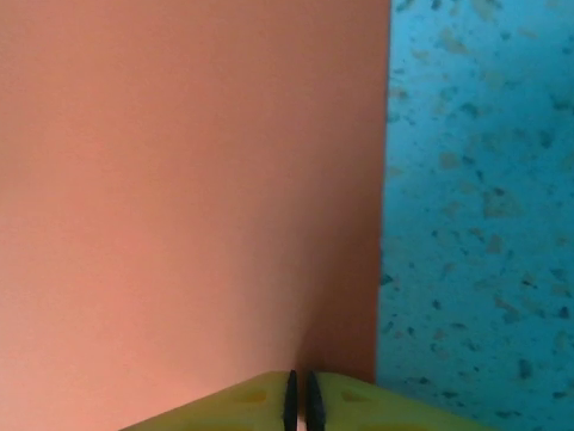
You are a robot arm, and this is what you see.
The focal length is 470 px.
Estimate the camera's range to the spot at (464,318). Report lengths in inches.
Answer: Roughly 3.0 in
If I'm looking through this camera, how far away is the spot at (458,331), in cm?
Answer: Roughly 7.7 cm
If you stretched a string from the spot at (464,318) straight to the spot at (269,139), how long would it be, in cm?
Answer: Roughly 4.5 cm
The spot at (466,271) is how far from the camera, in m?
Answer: Roughly 0.074 m
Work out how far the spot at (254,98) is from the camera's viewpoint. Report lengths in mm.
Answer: Roughly 83 mm
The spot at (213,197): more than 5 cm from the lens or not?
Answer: Yep
